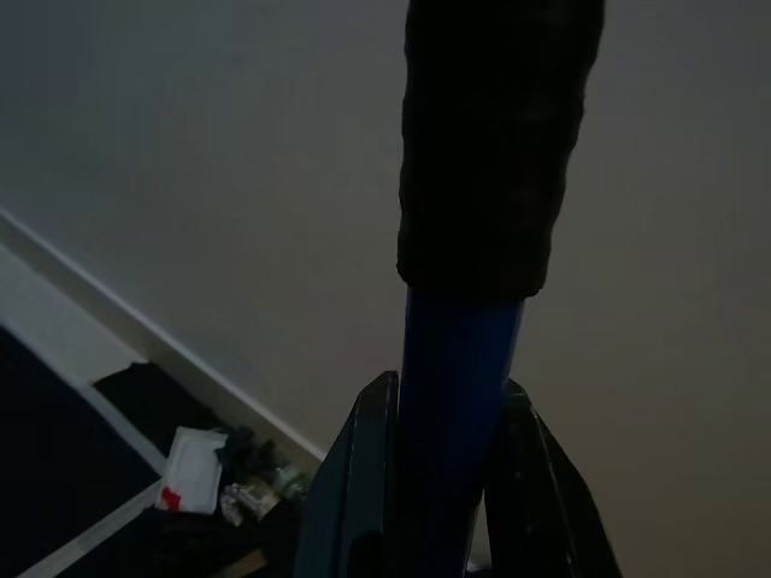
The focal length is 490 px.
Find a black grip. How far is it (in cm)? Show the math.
Position in the image: (459, 95)
Endpoints: (404, 146), (570, 152)
Size in the image = sqrt((570 - 404)**2 + (152 - 146)**2) = 166 px
Physical size ~ 2.1 cm
Distance from the camera = focal length * physical size / size in the image = 490 * 2.1 / 166 = 6.2 cm
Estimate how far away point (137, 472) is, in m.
0.89
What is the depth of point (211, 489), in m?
0.90
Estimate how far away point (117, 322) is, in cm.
114.2
